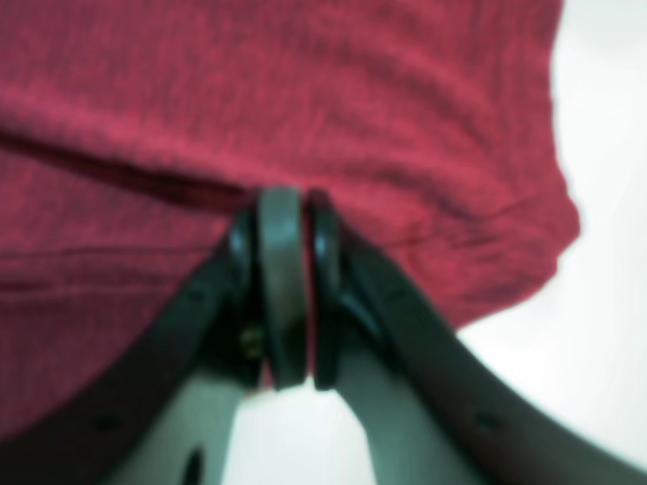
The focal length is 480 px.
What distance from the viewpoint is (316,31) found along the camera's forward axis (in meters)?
0.163

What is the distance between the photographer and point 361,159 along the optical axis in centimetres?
15.9

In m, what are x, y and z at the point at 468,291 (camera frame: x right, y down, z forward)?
(0.048, 0.017, 0.162)

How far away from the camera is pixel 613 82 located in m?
0.191

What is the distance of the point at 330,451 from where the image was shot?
15.1cm

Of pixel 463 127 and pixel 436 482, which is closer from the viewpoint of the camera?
pixel 436 482

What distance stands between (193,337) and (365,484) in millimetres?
108

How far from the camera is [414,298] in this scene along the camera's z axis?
8.4cm

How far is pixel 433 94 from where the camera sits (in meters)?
0.169

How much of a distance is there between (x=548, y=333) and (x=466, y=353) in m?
0.119

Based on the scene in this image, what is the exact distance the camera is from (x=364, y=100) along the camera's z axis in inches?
6.45

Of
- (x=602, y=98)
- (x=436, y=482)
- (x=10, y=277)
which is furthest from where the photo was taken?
(x=602, y=98)

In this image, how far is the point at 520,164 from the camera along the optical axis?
0.174m

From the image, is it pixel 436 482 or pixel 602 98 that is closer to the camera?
pixel 436 482

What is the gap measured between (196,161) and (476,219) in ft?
0.311

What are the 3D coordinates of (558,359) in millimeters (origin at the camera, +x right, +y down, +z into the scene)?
(84, 42, 173)

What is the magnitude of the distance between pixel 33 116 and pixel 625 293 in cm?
21.2

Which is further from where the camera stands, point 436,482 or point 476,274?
point 476,274

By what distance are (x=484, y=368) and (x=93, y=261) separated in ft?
0.382

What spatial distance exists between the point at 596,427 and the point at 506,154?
0.104 metres

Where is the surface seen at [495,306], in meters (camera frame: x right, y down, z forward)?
(0.059, 0.022, 0.165)

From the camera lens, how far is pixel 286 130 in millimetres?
158

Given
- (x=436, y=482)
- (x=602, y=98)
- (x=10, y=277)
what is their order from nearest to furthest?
1. (x=436, y=482)
2. (x=10, y=277)
3. (x=602, y=98)
